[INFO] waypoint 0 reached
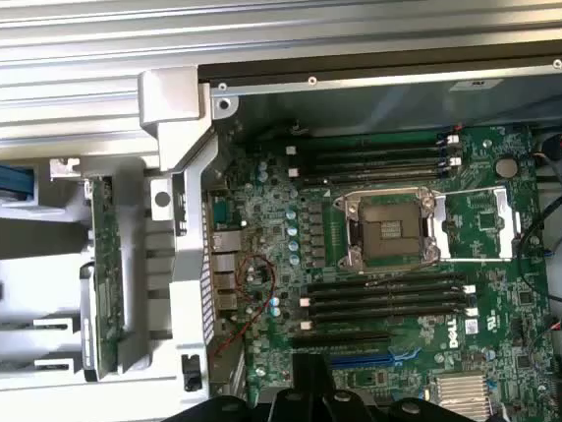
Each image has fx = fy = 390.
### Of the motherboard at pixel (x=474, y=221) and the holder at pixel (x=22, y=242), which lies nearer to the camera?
the holder

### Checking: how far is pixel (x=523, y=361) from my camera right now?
around 356 millimeters

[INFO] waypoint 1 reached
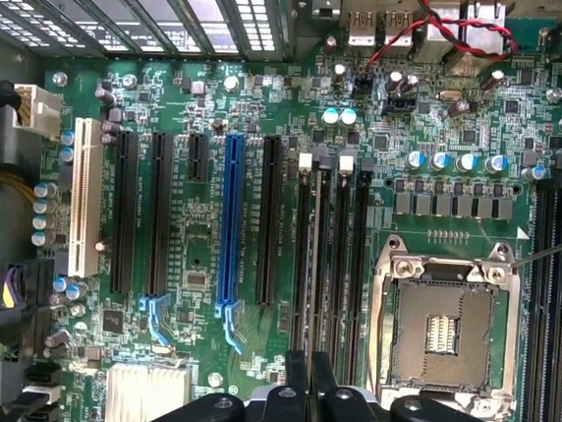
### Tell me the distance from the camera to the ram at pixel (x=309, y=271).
around 209 millimeters

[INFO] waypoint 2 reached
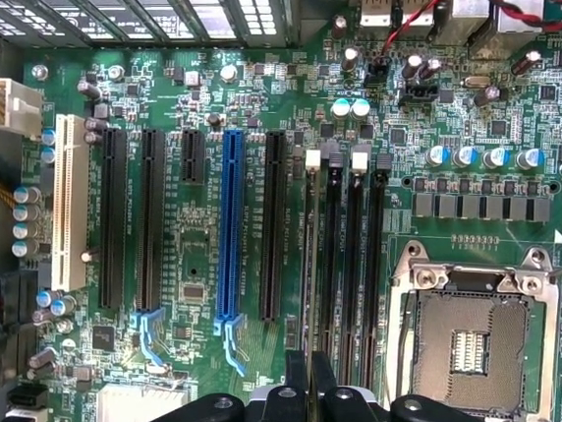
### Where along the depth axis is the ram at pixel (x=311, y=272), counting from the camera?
around 188 millimeters

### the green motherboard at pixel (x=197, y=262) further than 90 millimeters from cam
yes

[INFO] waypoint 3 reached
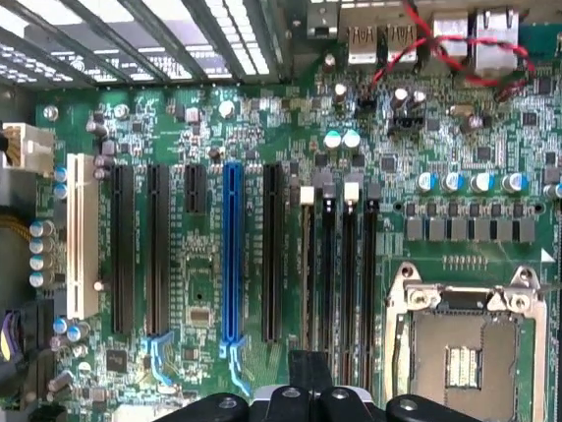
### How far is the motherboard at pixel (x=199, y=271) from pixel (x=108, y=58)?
around 113 millimeters

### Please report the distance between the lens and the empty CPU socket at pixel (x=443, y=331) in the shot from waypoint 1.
around 206 millimeters

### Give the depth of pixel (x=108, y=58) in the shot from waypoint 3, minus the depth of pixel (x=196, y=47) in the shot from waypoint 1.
-29 millimeters

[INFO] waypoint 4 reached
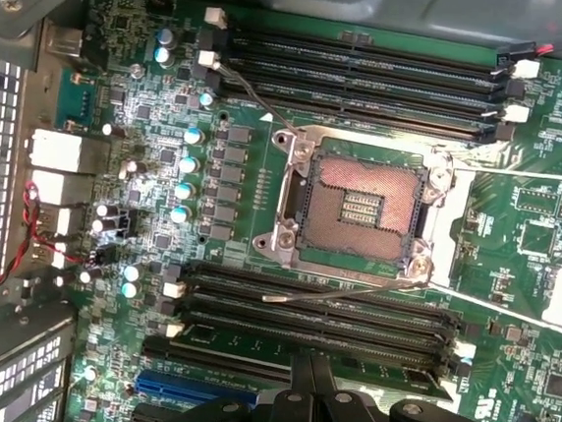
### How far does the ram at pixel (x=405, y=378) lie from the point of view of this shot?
around 191 millimeters

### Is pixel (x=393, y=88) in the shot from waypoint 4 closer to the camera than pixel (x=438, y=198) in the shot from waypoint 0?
yes

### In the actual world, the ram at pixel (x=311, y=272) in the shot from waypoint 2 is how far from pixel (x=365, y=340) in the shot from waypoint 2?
around 41 millimeters

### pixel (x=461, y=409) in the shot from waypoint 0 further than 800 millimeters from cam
no

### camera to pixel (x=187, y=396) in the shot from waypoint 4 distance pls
around 205 millimeters

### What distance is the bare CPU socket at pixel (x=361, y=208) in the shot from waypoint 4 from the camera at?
around 203 millimeters

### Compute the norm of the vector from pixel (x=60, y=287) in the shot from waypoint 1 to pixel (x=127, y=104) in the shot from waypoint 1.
around 110 millimeters

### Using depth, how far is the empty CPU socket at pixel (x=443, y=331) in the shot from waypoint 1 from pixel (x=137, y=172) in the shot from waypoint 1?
around 189 millimeters

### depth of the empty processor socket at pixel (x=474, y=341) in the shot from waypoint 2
around 183 millimeters

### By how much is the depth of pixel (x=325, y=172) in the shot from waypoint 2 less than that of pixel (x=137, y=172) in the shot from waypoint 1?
30 millimeters

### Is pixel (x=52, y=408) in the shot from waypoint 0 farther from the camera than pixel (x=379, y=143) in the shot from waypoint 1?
yes

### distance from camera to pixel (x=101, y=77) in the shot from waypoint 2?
around 198 millimeters

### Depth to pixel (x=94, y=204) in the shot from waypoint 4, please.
around 212 millimeters

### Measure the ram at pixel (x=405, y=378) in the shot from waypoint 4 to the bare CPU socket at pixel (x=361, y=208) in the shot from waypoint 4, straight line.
around 88 millimeters

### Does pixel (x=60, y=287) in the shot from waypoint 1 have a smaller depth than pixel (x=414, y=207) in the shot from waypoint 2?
no

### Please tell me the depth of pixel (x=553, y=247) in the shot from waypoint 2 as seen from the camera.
around 180 millimeters

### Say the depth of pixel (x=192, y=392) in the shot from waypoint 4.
around 206 millimeters

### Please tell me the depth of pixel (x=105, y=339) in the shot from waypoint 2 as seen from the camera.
around 199 millimeters

